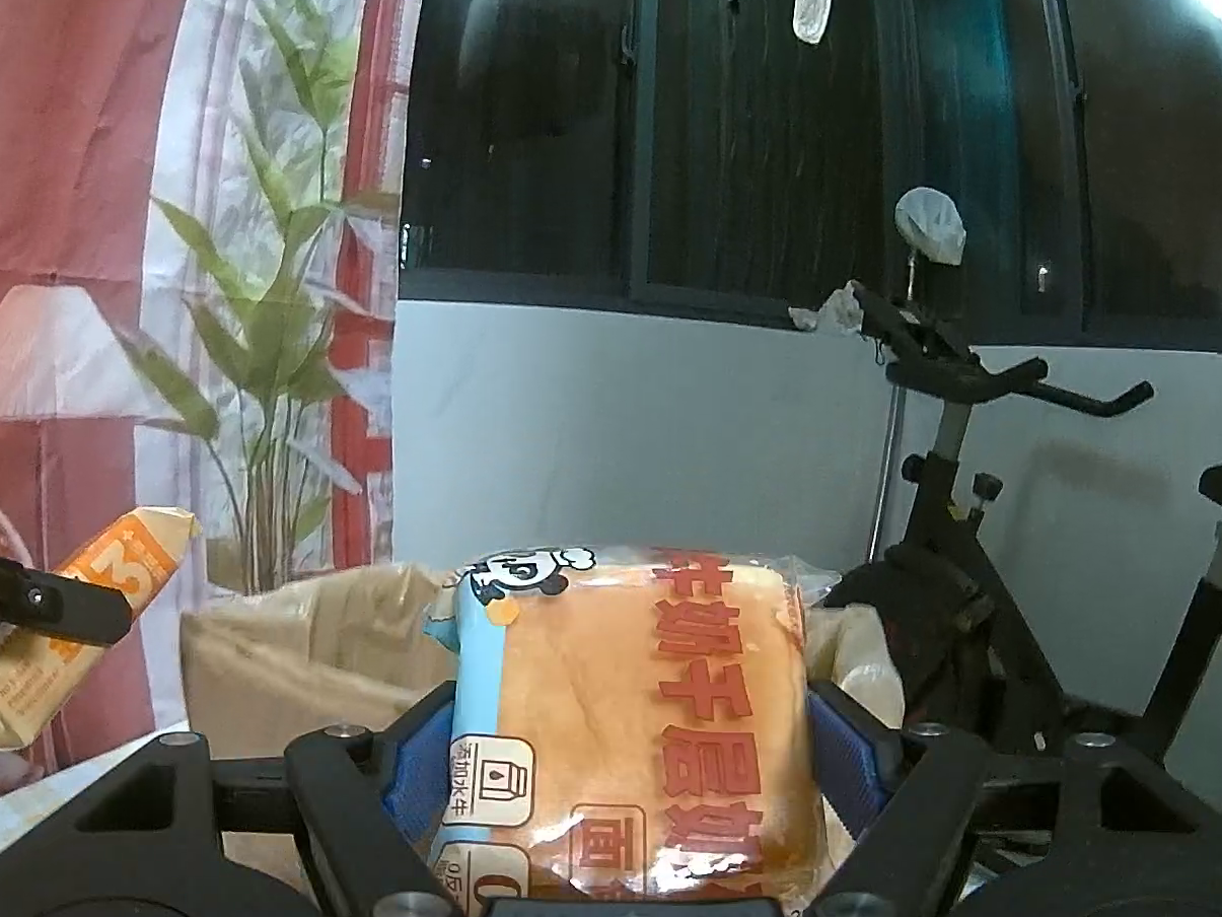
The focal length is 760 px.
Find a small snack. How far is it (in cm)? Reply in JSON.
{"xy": [632, 737], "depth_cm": 11.5}
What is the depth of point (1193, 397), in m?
1.018
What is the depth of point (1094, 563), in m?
1.220
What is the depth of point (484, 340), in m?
1.272
